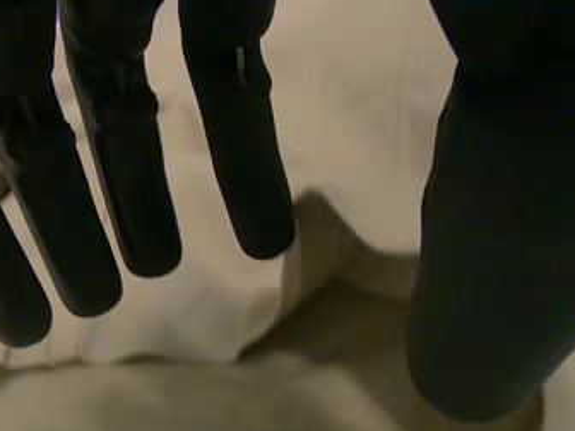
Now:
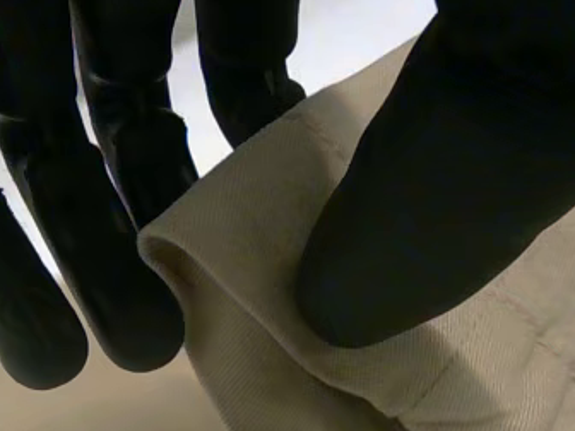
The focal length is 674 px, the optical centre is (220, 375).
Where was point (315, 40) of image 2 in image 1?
out of view
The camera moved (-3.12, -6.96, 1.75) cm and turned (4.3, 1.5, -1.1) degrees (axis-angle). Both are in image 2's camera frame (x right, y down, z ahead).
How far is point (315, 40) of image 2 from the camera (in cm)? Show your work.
Same point in image 1: out of view, so can't triangulate
Depth ≈ 62.6 cm
